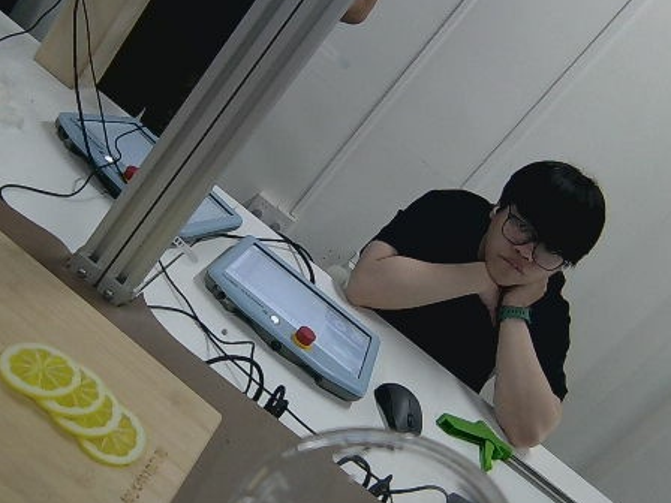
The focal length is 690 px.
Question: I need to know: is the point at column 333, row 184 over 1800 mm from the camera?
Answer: Yes.

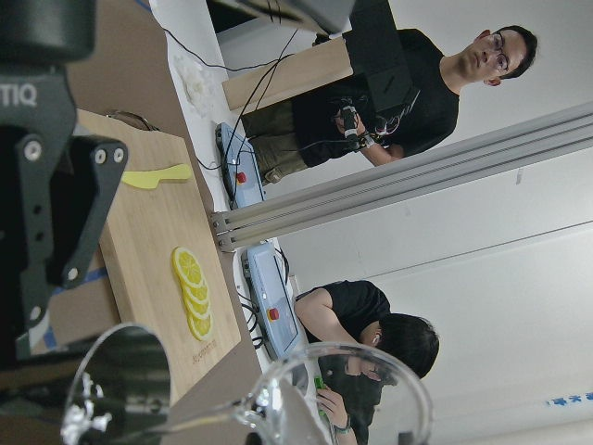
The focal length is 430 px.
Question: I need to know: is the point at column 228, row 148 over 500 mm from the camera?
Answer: Yes.

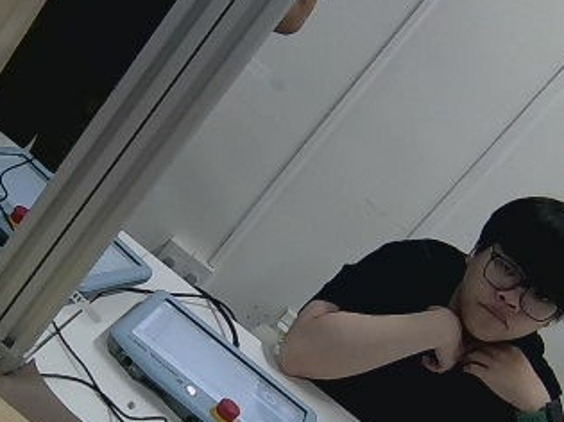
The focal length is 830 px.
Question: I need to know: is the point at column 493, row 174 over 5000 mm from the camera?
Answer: No.

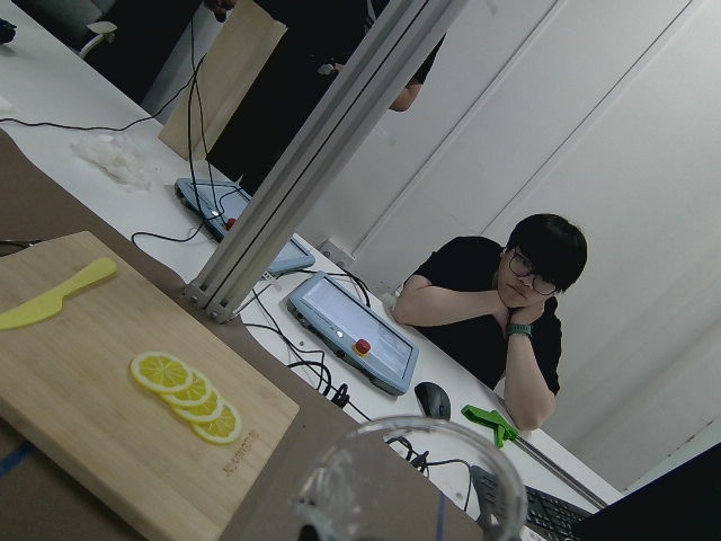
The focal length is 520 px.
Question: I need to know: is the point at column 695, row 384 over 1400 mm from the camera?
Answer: Yes.

